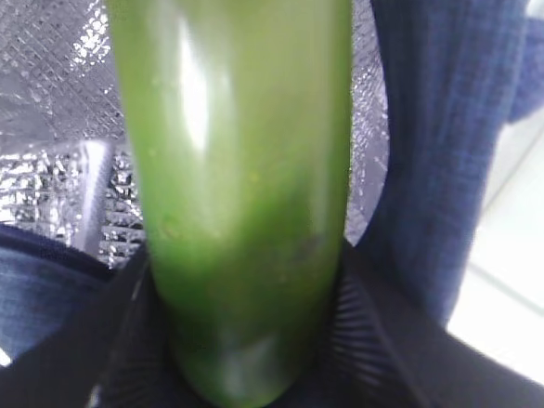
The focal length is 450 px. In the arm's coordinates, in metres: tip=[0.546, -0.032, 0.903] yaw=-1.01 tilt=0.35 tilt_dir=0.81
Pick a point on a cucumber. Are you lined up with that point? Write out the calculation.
Cucumber: pixel (233, 54)
Where the gripper would land: (244, 263)
Offset right in the image ~ 0.001 m
Offset up in the image ~ 0.047 m
Image right, in the arm's axes = (cos(yaw), sin(yaw)) = (cos(-1.01), sin(-1.01)) = (0.532, -0.847)
Image up, in the arm's axes = (-sin(yaw), cos(yaw)) = (0.847, 0.532)
Move = offset right * image right + offset up * image up = 0.001 * (0.532, -0.847) + 0.047 * (0.847, 0.532) = (0.040, 0.024) m
Goal = tip + move = (0.546, -0.032) + (0.040, 0.024) = (0.586, -0.008) m
Length of the move = sqrt(0.040**2 + 0.024**2) = 0.047 m
Lined up (within 0.02 m)? 0.047 >= 0.02, so no
